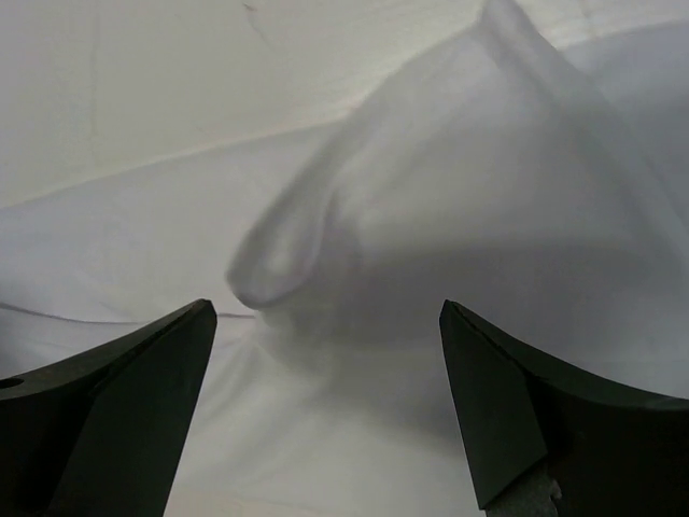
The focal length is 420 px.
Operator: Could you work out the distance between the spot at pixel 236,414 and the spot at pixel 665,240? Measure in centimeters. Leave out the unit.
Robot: 23
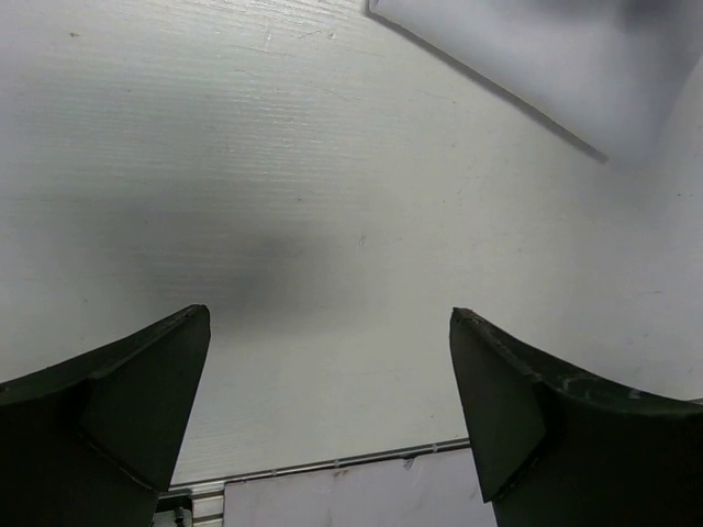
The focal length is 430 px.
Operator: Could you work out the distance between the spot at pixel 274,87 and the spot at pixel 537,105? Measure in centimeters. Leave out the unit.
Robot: 16
